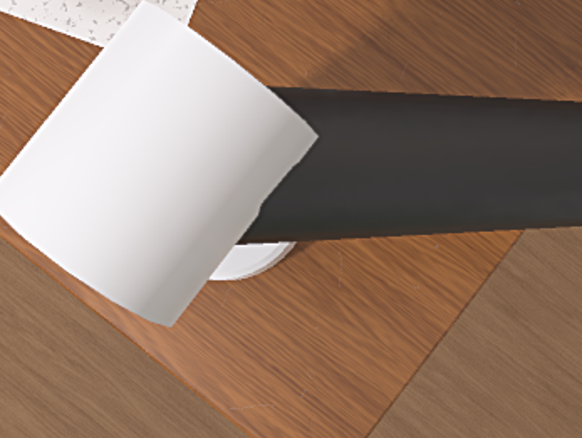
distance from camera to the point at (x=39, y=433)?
Roughly 161.8 centimeters
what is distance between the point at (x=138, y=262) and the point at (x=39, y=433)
Roughly 133.0 centimeters
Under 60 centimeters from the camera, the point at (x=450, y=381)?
No
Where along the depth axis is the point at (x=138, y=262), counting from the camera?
Roughly 36.9 centimeters
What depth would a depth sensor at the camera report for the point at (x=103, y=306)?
Roughly 70.3 centimeters
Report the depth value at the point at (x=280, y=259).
Roughly 68.5 centimeters
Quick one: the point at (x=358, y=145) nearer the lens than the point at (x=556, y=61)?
Yes
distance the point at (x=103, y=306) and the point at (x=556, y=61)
Roughly 35.3 centimeters
